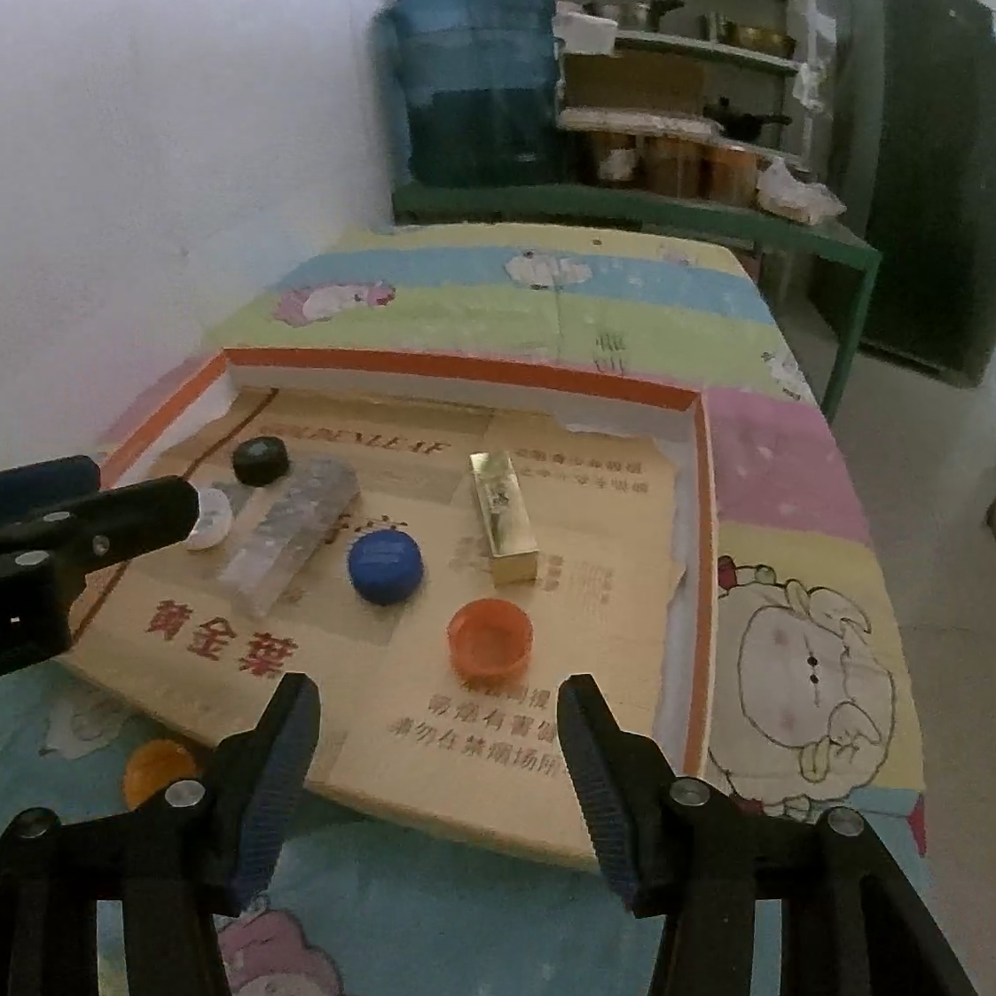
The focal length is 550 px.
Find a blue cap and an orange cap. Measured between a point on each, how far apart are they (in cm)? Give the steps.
Blue cap: at (387, 564), depth ≈ 21.3 cm
Orange cap: at (490, 638), depth ≈ 19.4 cm
Offset across the image ≈ 4.7 cm
Depth offset = 21.3 - 19.4 = 1.9 cm
Straight-line distance = sqrt(offset across the image^2 + depth offset^2) = sqrt(4.7^2 + 1.9^2) = 5.1 cm
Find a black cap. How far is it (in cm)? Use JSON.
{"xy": [260, 460], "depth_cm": 26.5}
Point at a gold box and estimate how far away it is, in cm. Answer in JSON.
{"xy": [504, 515], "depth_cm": 21.9}
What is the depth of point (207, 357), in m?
0.415
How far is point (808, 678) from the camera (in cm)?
17.7
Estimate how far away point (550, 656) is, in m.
0.196
